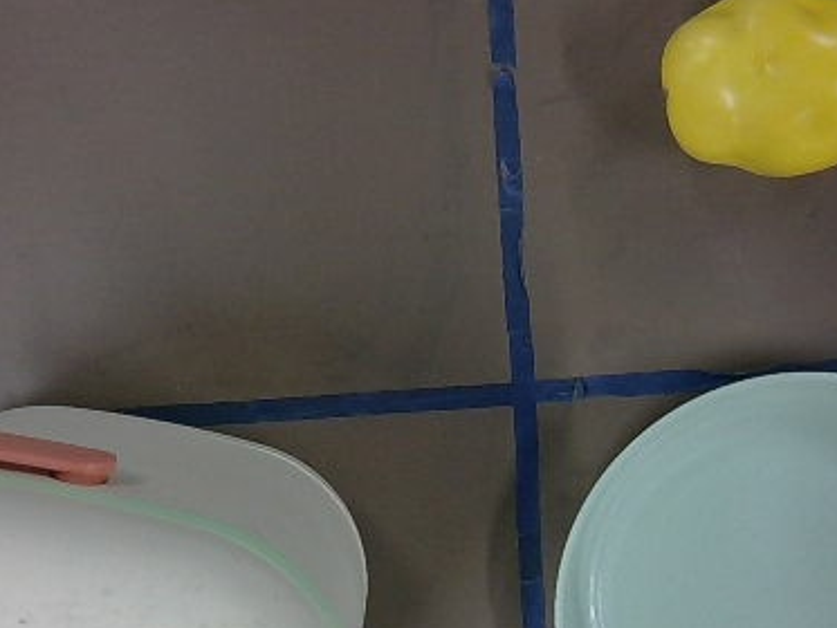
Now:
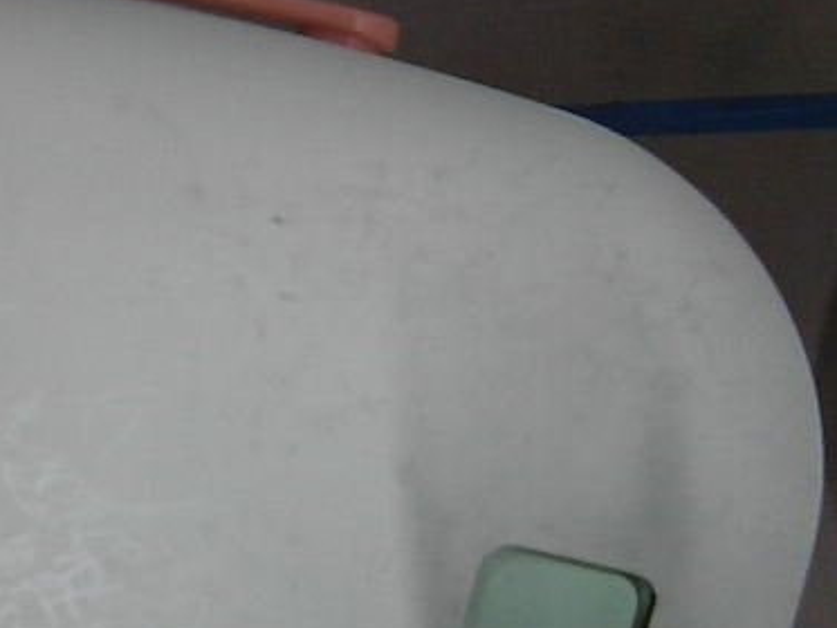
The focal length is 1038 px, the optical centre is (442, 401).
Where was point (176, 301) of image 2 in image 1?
out of view
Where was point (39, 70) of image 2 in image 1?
out of view
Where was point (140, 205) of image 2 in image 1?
out of view
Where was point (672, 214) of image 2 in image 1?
[233, 600]
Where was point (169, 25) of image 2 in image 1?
out of view
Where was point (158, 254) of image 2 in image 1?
out of view
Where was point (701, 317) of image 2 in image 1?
out of view
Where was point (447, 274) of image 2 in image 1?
out of view
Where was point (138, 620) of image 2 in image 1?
out of view
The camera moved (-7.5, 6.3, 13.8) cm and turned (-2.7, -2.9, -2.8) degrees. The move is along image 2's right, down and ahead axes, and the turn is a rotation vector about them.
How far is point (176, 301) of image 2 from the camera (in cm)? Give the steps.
Same point in image 1: out of view, so can't triangulate
Depth by eye ≈ 14.0 cm
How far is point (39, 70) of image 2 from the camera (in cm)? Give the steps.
Same point in image 1: out of view, so can't triangulate
Depth by eye ≈ 14.0 cm
